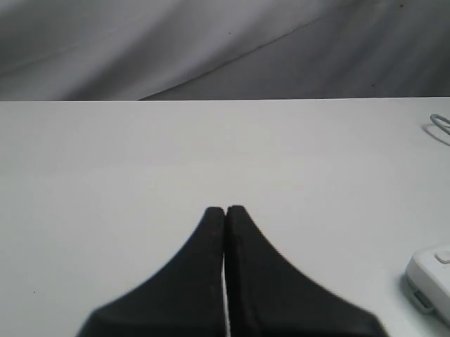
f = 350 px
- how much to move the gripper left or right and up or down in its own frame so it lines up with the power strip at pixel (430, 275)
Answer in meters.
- 0.175 m right, then 0.131 m down
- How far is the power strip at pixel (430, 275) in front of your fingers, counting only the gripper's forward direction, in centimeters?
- 14.2 cm
